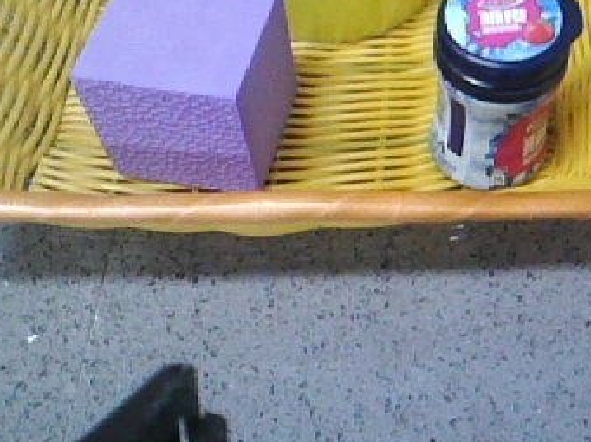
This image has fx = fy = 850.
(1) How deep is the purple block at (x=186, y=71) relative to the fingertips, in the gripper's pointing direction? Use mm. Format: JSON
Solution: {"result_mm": 193}
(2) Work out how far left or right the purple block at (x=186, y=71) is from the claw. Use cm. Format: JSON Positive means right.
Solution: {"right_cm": -8.3}
